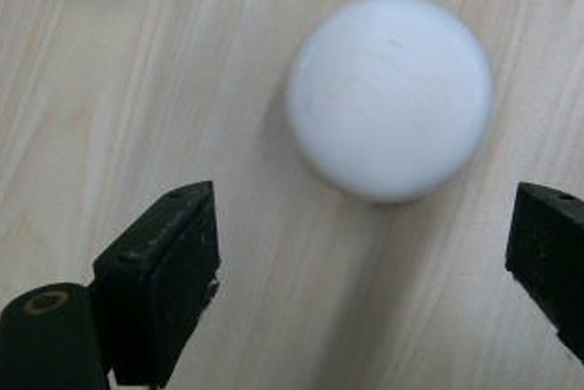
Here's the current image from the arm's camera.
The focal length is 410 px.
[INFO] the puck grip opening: 2.4 inches
